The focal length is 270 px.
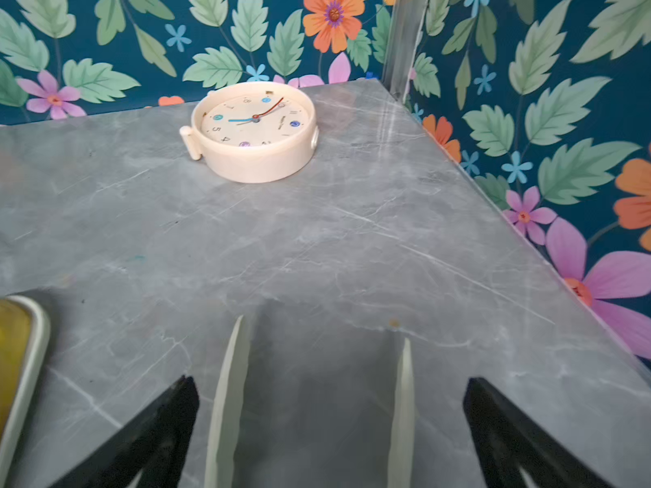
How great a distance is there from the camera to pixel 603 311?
0.25 m

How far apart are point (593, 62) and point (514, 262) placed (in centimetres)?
16.3

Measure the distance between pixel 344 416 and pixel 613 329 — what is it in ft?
0.86

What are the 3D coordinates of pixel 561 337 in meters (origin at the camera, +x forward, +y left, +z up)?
(0.188, -0.163, -0.060)

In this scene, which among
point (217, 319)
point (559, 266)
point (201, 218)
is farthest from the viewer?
point (559, 266)

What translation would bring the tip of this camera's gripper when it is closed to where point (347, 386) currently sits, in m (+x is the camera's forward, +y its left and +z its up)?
(0.074, -0.013, -0.033)

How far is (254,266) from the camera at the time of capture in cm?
21.8

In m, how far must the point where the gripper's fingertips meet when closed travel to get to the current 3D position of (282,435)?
0.08

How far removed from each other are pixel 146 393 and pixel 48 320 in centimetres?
8.2

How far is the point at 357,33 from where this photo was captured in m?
0.39

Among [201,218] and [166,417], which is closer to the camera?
[166,417]

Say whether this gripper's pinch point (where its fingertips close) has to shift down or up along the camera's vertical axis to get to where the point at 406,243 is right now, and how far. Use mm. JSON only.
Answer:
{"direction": "up", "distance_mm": 48}

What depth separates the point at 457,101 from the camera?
0.35m

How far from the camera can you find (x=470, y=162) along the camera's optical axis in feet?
1.17

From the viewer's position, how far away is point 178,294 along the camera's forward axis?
0.20m

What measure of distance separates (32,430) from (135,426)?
150 mm

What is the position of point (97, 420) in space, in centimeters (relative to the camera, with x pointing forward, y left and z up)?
(15.7, 12.7, -9.1)

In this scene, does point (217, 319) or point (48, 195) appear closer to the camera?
point (217, 319)

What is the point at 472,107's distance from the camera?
13.14 inches

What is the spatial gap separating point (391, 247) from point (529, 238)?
0.599 ft

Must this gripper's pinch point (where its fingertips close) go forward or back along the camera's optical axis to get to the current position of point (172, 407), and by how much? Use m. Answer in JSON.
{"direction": "back", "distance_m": 0.018}

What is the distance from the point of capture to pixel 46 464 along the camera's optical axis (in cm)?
14.5

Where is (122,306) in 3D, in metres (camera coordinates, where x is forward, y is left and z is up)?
(0.196, 0.143, -0.041)

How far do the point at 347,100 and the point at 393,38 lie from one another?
13.3 cm

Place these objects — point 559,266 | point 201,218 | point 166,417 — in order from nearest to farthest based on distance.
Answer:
point 166,417 < point 201,218 < point 559,266

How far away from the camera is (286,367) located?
17.5 cm

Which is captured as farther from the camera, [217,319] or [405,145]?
[405,145]
